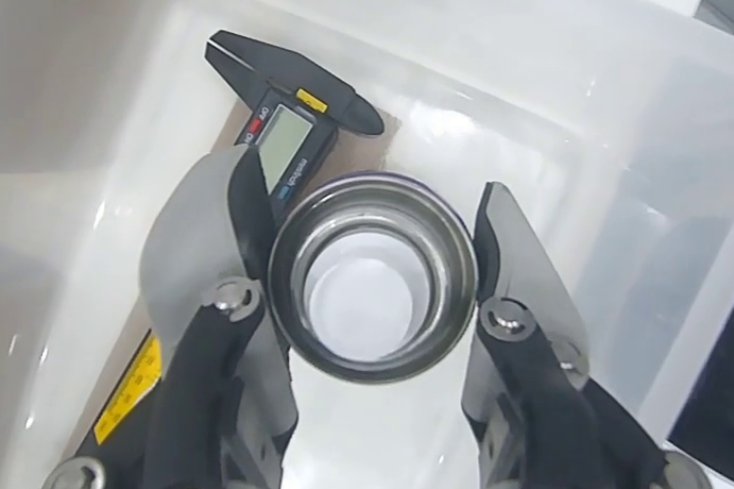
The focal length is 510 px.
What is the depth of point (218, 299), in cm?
9.9
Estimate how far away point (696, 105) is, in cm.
12.1
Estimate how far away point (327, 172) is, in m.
0.20
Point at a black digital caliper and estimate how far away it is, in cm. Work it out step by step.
Pixel: (300, 104)
Edges: (214, 33), (322, 160)
Size in pixels = √((322 − 214)² + (160 − 33)²) = 167 px
True size ≈ 6.5 cm
Depth = focal length × true size ÷ size in pixels = 510 × 6.5 ÷ 167 = 19.9 cm
